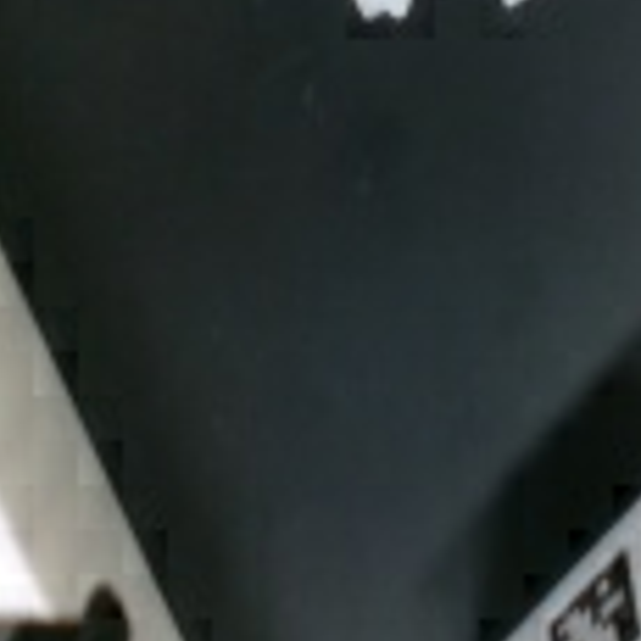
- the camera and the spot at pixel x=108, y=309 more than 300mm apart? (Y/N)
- N
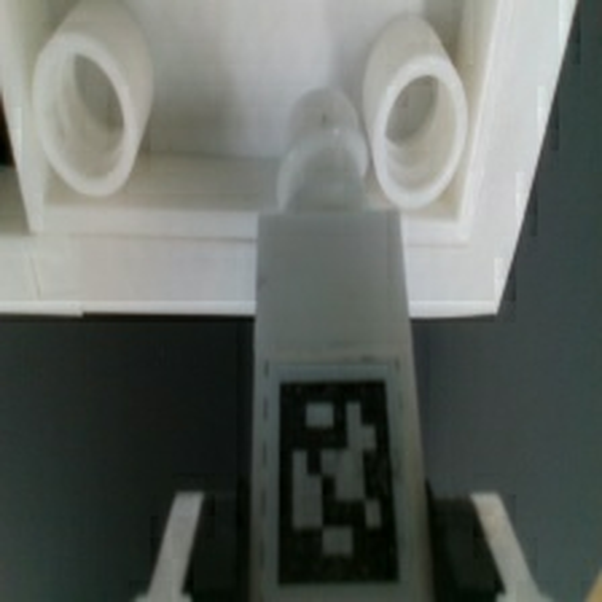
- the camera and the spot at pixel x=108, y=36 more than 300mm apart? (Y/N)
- N
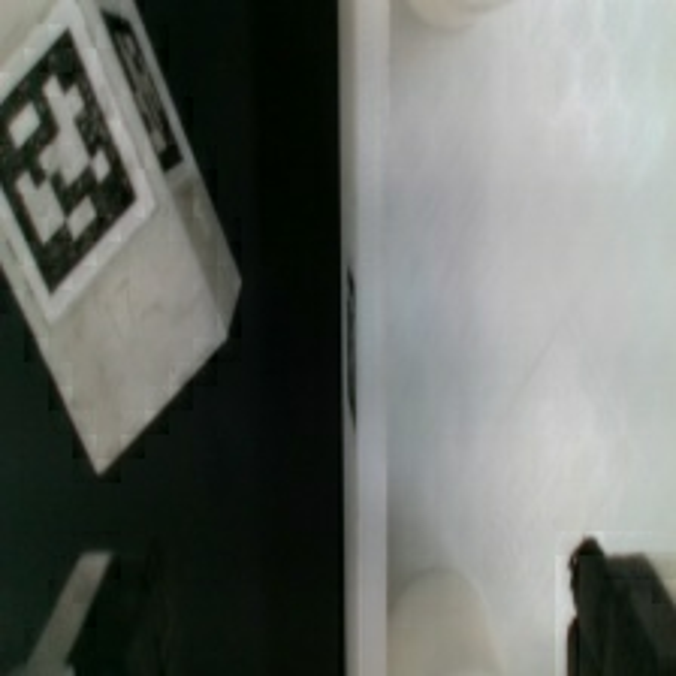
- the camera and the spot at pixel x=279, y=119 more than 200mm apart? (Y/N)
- N
